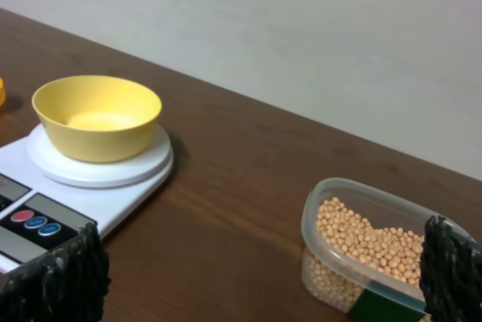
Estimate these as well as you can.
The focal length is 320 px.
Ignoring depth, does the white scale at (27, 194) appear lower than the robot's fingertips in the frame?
no

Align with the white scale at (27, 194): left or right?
left

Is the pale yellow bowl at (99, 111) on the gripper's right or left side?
left

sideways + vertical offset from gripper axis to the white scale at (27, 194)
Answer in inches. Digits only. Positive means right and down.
[-8.1, 3.4]

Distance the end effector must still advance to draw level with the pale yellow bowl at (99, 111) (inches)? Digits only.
10.5

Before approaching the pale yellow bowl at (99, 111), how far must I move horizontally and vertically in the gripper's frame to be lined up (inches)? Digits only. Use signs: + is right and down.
[-7.1, 1.7]

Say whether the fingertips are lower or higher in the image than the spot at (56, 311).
higher

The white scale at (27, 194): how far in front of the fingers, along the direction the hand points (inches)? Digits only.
6.4

